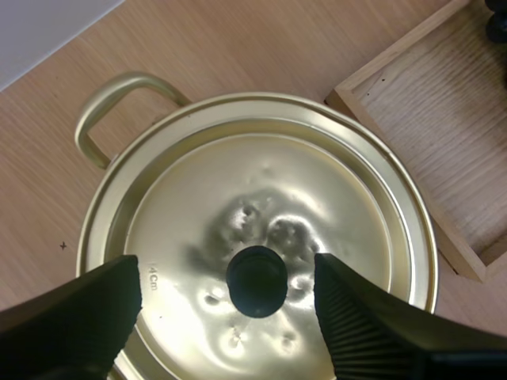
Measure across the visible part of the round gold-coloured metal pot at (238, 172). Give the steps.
Actual size ≈ 16.6 cm
Edge pixels: (83, 226), (431, 226)
Size in the image = 431 - 83 = 348 px
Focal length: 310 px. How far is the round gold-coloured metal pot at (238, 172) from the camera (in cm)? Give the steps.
Depth = focal length · actual size / size in the image = 310 · 16.6 / 348 = 14.8 cm
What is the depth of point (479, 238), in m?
0.214
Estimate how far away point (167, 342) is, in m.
0.149
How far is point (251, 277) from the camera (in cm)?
12.0
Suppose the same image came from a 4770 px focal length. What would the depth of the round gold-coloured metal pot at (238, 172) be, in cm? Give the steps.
Depth = focal length · actual size / size in the image = 4770 · 16.6 / 348 = 227.5 cm
